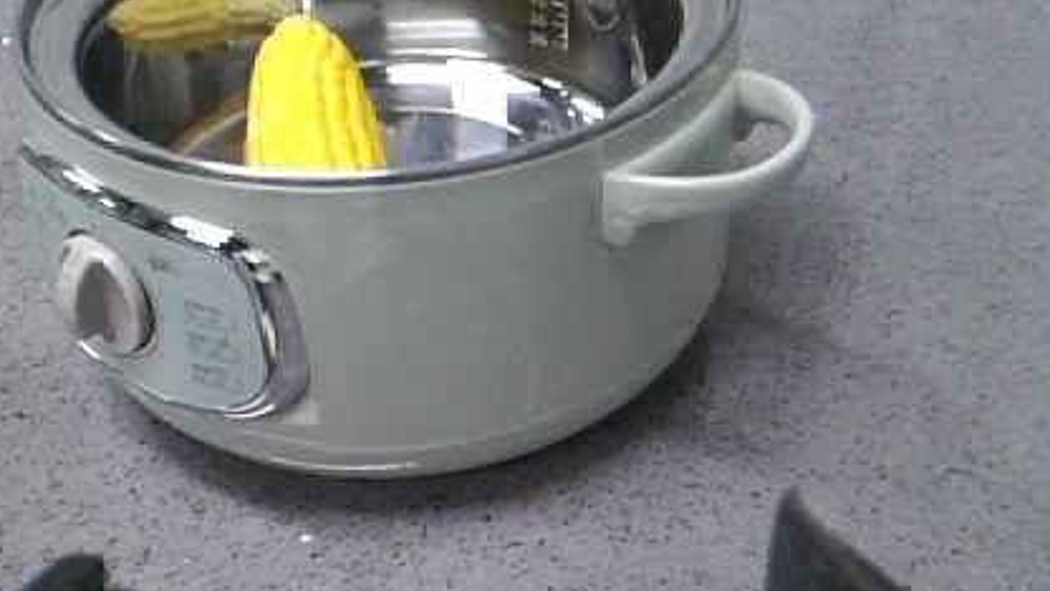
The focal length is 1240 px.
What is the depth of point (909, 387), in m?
0.44
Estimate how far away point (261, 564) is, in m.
0.40
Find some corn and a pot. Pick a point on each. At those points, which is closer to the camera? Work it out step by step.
Corn: pixel (311, 109), depth ≈ 43.3 cm
Pot: pixel (453, 309), depth ≈ 35.2 cm
Depths: 35.2 < 43.3
Closer: pot
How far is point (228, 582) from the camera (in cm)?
39.5
